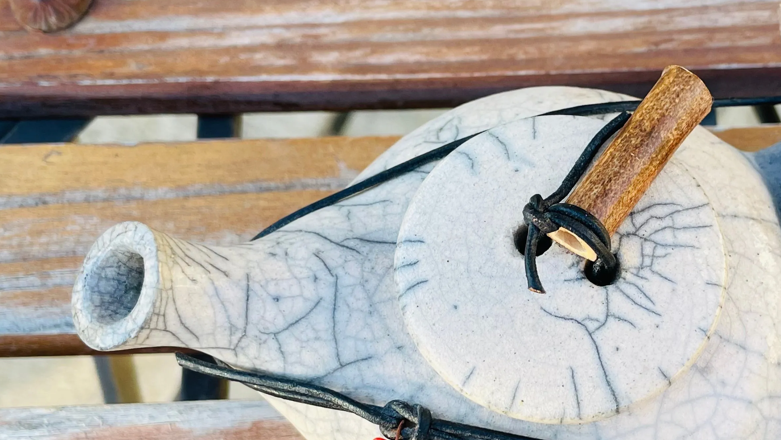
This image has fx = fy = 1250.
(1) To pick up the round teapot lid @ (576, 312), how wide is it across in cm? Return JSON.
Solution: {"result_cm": 5.9}
